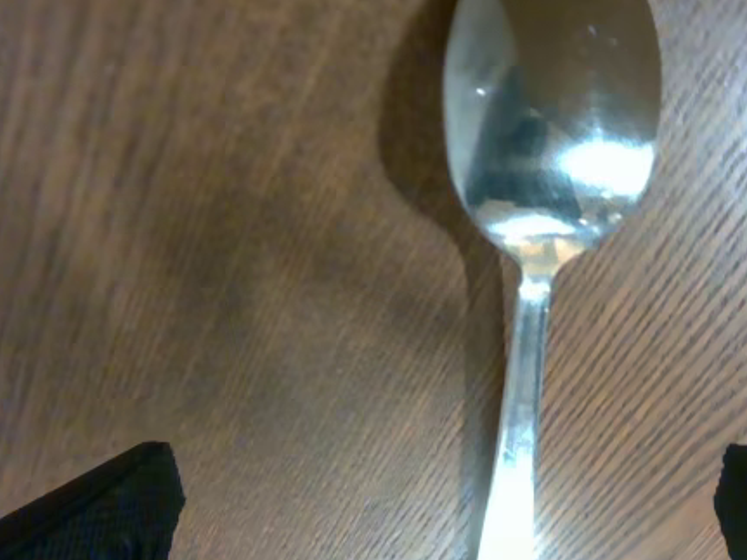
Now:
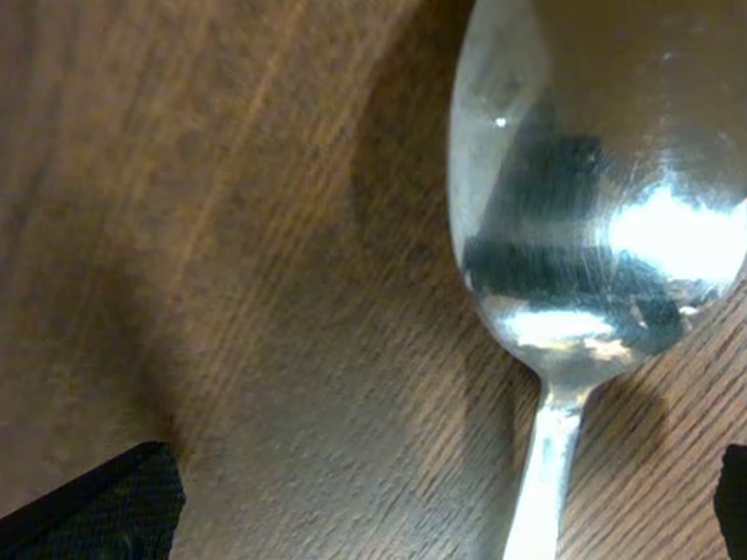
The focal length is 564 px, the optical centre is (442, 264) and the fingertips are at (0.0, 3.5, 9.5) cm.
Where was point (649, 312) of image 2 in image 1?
[591, 211]
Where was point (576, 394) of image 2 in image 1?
[545, 270]
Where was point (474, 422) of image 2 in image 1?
[473, 321]
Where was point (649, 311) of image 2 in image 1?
[591, 210]
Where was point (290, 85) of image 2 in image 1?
[334, 69]
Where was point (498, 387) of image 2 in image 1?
[491, 288]
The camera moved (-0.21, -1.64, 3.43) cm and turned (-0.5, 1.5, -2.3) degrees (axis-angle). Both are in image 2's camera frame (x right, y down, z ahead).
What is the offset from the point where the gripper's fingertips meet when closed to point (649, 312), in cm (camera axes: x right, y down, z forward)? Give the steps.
Match in image 1: (591, 211)
Lens distortion: small
Corrected for the turn = (591, 211) rotated by (0.5, -1.5, 2.3) degrees = (578, 212)
Shift in y = 212 - 312 = -100 px
Pixels from centre = 212 - 264 = -52 px
Depth = (focal length · move down - pixels from centre · move ahead) / shift = (564 · (-1.64) - (-52) · 3.43) / (-100) = (-924.96 - (-178.36)) / (-100) = -746.6 / (-100) = 7.5 cm
Right of the camera = (x - centre x) · depth / focal length = (649 - 442) · 7.5 / 564 = 2.8 cm
Down from the camera = (y - centre y) · depth / focal length = (312 - 264) · 7.5 / 564 = 0.6 cm
From the fingertips = (right, down, depth) - fingertips = (2.8, 0.6, 7.5) - (0.0, 3.5, 9.5) = (2.8, -2.9, -2.0) cm
If I closed now, would that point be between the fingertips? no
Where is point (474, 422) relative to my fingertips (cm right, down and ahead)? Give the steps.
Match in image 1: (473, 321)
Lens distortion: small
Corrected for the turn = (473, 321) rotated by (0.5, -1.5, 2.3) degrees = (456, 317)
Shift in y = 317 - 422 = -105 px
Pixels from centre = 317 - 264 = 53 px
Depth = (focal length · move down - pixels from centre · move ahead) / shift = (564 · (-1.64) - 53 · 3.43) / (-105) = (-924.96 - 181.79) / (-105) = -1106.75 / (-105) = 10.5 cm
Right of the camera = (x - centre x) · depth / focal length = (474 - 442) · 10.5 / 564 = 0.6 cm
Down from the camera = (y - centre y) · depth / focal length = (422 - 264) · 10.5 / 564 = 2.9 cm
From the fingertips = (right, down, depth) - fingertips = (0.6, 2.9, 10.5) - (0.0, 3.5, 9.5) = (0.6, -0.6, 1.0) cm
If I closed now, would that point be between the fingertips? maybe
